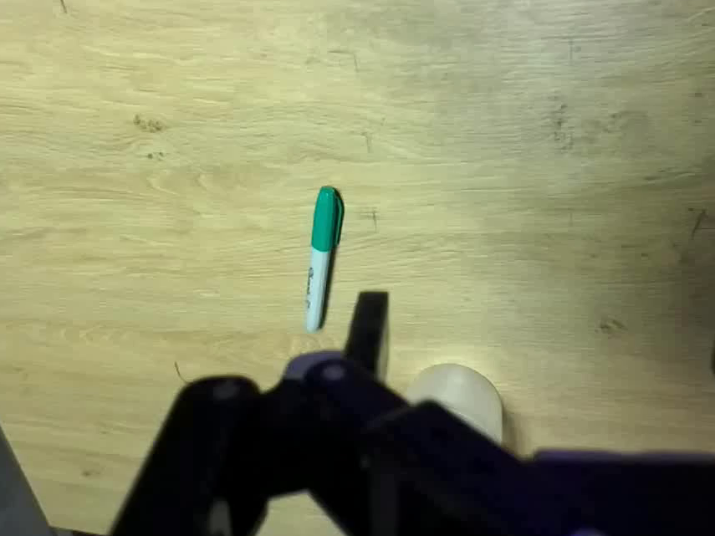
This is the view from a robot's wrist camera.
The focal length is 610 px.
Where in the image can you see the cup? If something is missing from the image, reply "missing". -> x=462, y=394
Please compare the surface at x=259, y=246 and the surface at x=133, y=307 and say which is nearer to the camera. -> the surface at x=259, y=246
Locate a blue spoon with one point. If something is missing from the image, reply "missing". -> missing
